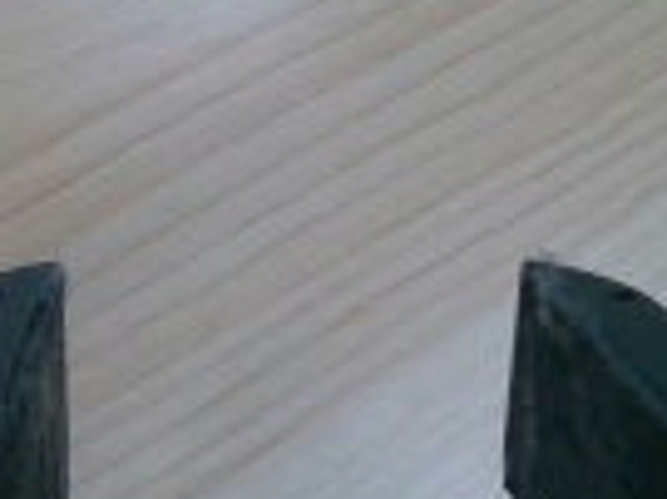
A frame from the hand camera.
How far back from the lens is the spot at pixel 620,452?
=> Around 0.086 m
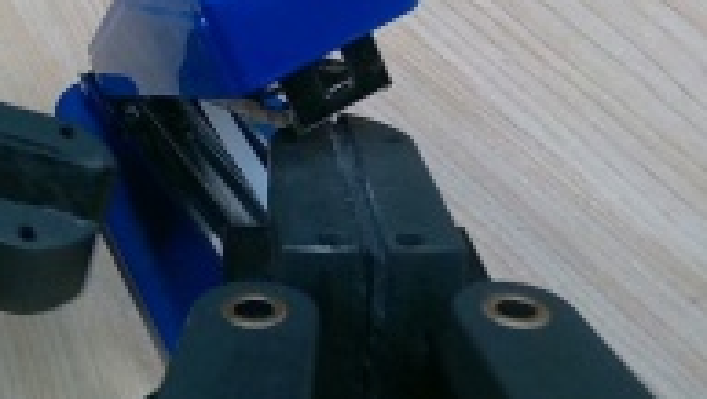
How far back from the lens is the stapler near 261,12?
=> Around 0.077 m
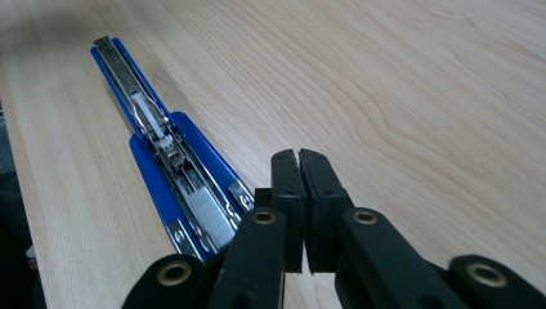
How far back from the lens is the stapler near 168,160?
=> Around 0.173 m
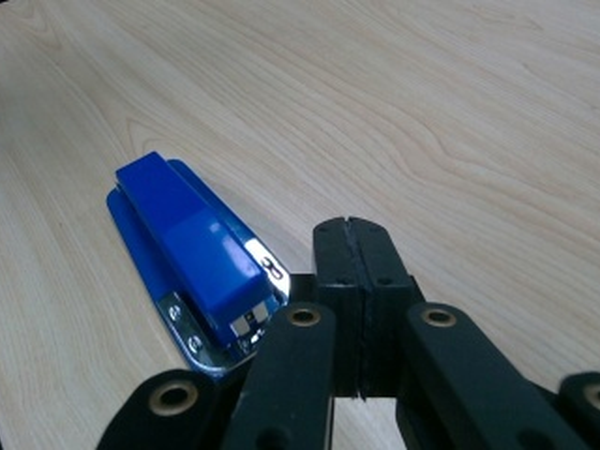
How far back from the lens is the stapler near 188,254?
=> Around 0.143 m
